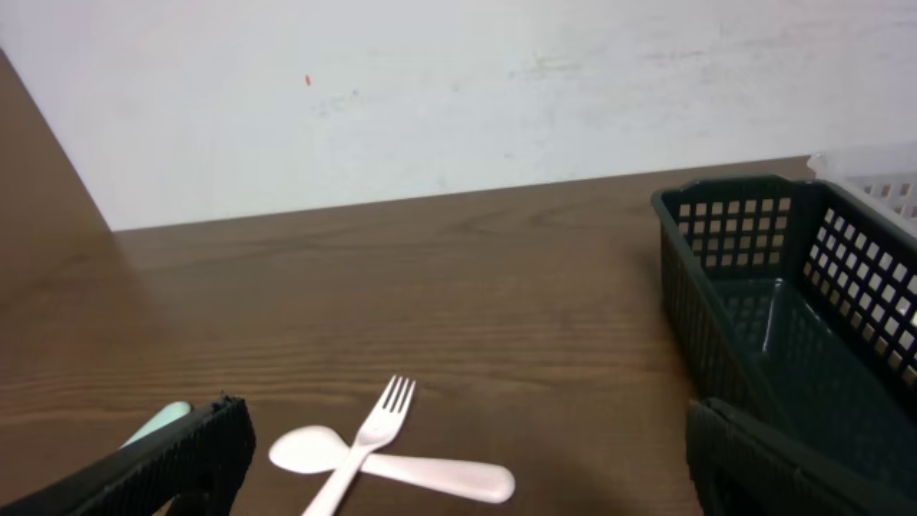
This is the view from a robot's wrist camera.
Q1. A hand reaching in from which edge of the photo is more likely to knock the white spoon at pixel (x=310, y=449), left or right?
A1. Left

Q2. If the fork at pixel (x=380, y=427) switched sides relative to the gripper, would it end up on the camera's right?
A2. Yes

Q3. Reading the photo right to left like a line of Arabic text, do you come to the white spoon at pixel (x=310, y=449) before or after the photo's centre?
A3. After

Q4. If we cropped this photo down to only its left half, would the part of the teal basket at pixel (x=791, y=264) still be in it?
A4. No

